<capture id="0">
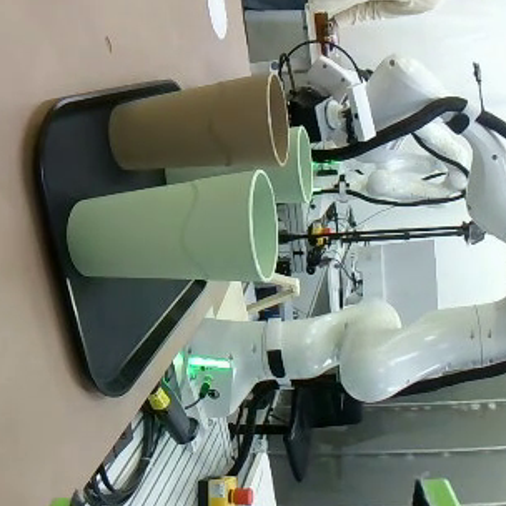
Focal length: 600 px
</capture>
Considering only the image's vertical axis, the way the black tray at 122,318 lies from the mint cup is down.
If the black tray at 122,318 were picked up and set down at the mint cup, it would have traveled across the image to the right.
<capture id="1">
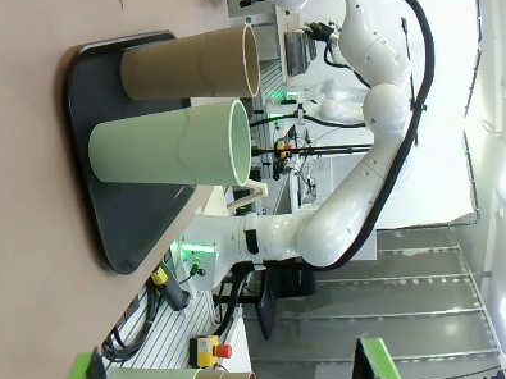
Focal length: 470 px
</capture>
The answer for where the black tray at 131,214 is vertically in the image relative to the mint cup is down.
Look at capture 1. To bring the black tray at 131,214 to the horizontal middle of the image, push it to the right.
